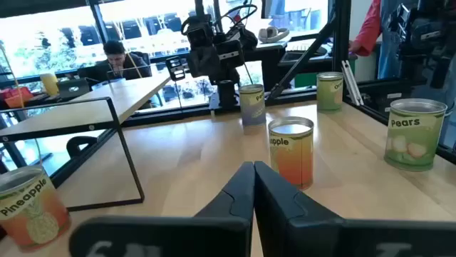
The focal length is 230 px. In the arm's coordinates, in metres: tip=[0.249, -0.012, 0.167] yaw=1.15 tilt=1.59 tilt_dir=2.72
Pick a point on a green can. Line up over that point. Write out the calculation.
Green can: pixel (414, 134)
Spot straight below the gripper: below the image
Error right in the image ≈ 0.256 m
Error up in the image ≈ 0.224 m
Image right, in the arm's axes = (cos(yaw), sin(yaw)) = (cos(1.15), sin(1.15)) = (0.408, 0.913)
Image up, in the arm's axes = (-sin(yaw), cos(yaw)) = (-0.913, 0.408)
Move = error right * image right + error up * image up = 0.256 * (0.408, 0.913) + 0.224 * (-0.913, 0.408) = (-0.100, 0.325) m
Target = tip + move = (0.249, -0.012) + (-0.100, 0.325) = (0.149, 0.313) m
Distance to move = sqrt((-0.100)^2 + 0.325^2) = 0.340 m
Lined up before moving (within 0.02 m)? 0.340 >= 0.02, so no
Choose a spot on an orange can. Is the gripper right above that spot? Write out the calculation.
Orange can: pixel (26, 207)
Spot straight below the gripper: below the image
Error right in the image ≈ -0.288 m
Error up in the image ≈ 0.151 m
Image right, in the arm's axes = (cos(yaw), sin(yaw)) = (cos(1.15), sin(1.15)) = (0.408, 0.913)
Image up, in the arm's axes = (-sin(yaw), cos(yaw)) = (-0.913, 0.408)
Move = error right * image right + error up * image up = -0.288 * (0.408, 0.913) + 0.151 * (-0.913, 0.408) = (-0.255, -0.201) m
Target = tip + move = (0.249, -0.012) + (-0.255, -0.201) = (-0.006, -0.213) m
Distance to move = sqrt((-0.255)^2 + (-0.201)^2) = 0.325 m
Lined up (within 0.02 m)? 0.325 >= 0.02, so no
